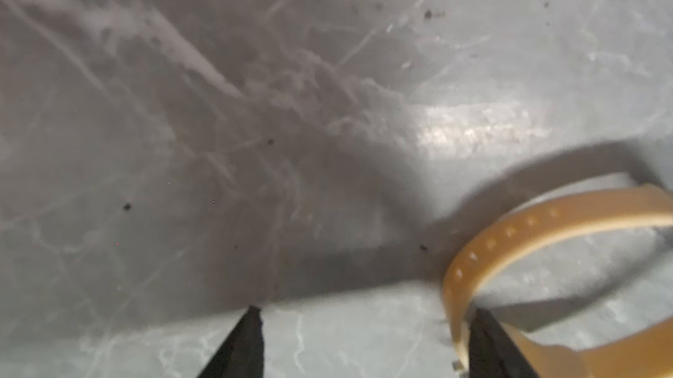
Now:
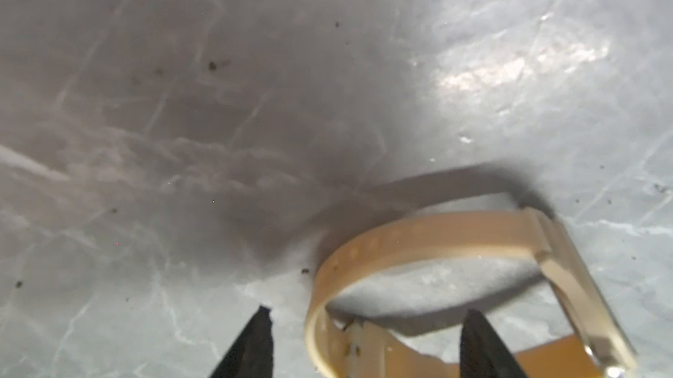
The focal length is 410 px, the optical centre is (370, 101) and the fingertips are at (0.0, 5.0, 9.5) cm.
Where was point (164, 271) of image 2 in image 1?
[287, 221]
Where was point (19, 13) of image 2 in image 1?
out of view
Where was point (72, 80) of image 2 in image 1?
out of view
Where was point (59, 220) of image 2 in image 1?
[208, 139]
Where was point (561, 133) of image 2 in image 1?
out of view
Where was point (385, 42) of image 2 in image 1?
[577, 32]
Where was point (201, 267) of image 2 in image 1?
[327, 224]
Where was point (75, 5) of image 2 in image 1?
out of view
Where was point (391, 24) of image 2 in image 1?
[587, 17]
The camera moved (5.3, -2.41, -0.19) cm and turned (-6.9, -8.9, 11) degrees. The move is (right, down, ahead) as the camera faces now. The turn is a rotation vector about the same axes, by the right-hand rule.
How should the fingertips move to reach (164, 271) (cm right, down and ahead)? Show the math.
Match in image 1: (287, 221)
Lens distortion: small
Without the rotation = (287, 221) rotated by (6.9, 8.9, -11) degrees = (371, 175)
Disparity in x = 371 - 164 = 207 px
Pixels from centre = 371 - 370 = 1 px
Depth = (focal length * move right - pixels from centre * move ahead) / disparity = (410 * 5.3 - 1 * (-0.19)) / 207 = (2173 - (-0.19)) / 207 = 2173.19 / 207 = 10.5 cm
Right of the camera: about -5.3 cm
Down from the camera: about 4.1 cm
Offset = (right, down, depth) - fingertips = (-5.3, 4.1, 10.5) - (0.0, 5.0, 9.5) = (-5.3, -0.9, 1.0) cm
Would the fingertips close on that exact spot? no
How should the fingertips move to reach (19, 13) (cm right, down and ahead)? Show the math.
Match in image 1: out of view, so can't triangulate
Estimated depth: about 7.6 cm
Right of the camera = (x - centre x) * depth / focal length = (19 - 370) * 7.6 / 410 = -6.5 cm
Down from the camera = (y - centre y) * depth / focal length = (13 - 101) * 7.6 / 410 = -1.6 cm
Offset = (right, down, depth) - fingertips = (-6.5, -1.6, 7.6) - (0.0, 5.0, 9.5) = (-6.5, -6.6, -1.9) cm
Would the fingertips close on that exact spot? no
